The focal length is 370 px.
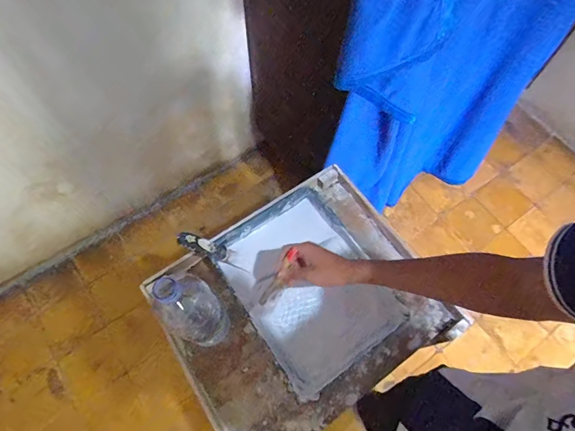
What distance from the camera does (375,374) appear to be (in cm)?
73.4

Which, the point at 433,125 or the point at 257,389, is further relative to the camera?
the point at 433,125

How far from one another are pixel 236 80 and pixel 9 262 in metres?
1.113

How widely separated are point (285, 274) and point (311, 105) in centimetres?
91.7

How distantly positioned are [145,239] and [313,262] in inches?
44.97

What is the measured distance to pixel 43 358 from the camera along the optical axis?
1393 mm

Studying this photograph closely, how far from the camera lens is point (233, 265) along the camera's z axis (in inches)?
30.41

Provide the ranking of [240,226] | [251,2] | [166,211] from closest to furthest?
[240,226] < [251,2] < [166,211]

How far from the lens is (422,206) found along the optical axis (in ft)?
5.612

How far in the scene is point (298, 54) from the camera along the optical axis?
1228 mm

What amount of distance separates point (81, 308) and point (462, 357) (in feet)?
5.007

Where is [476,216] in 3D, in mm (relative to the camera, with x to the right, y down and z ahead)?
(878, 2, 1713)

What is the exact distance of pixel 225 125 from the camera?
5.112 feet

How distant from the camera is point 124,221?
1549 mm

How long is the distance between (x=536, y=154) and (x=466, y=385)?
1864mm

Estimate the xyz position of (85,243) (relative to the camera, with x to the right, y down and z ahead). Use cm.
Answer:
(-83.3, 11.4, 151.6)

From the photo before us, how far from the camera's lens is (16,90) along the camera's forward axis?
926 mm

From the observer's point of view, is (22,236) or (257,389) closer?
(257,389)

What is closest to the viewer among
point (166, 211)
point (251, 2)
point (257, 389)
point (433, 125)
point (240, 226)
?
point (257, 389)

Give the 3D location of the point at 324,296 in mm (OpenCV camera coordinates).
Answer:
(76, 166, 760)

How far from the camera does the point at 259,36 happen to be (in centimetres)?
121.2

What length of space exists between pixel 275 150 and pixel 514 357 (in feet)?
4.216
